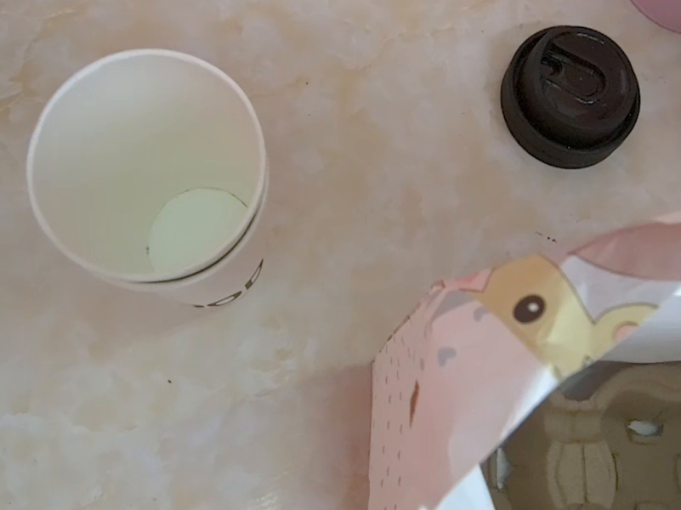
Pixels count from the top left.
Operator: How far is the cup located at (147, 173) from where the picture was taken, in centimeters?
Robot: roughly 28.8 centimeters
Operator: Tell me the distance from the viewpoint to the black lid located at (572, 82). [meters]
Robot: roughly 0.360 meters
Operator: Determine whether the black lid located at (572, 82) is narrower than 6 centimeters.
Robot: no
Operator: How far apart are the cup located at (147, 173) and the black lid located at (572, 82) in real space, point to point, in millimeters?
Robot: roughly 256 millimeters
